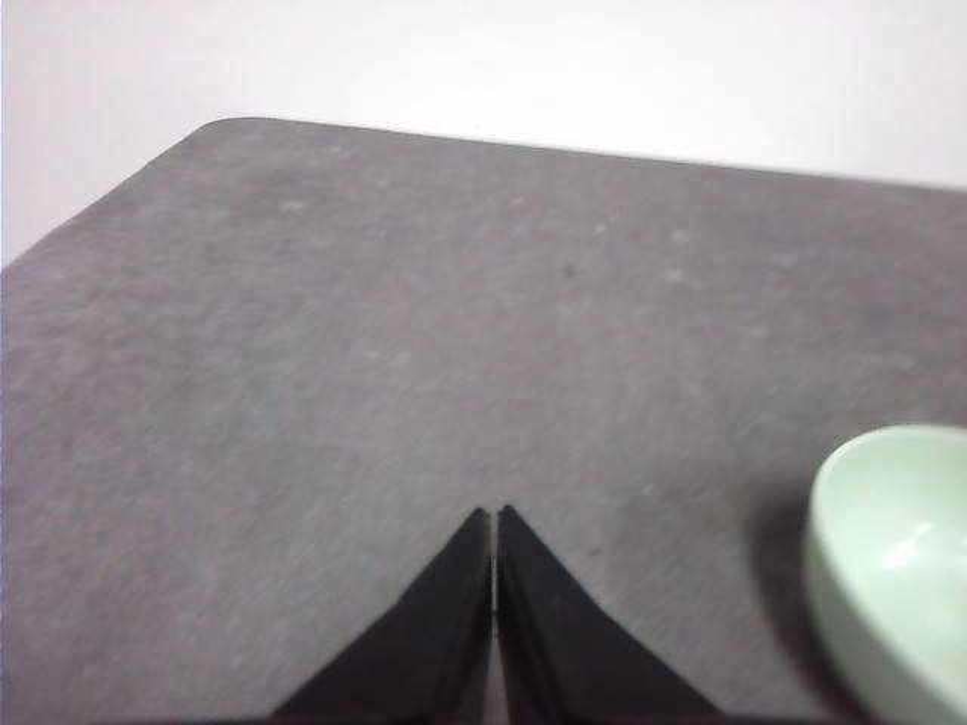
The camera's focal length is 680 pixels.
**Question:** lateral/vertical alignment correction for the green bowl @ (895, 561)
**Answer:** right: 15.3 centimetres; down: 9.3 centimetres

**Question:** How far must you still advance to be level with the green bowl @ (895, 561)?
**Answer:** 11.7 centimetres

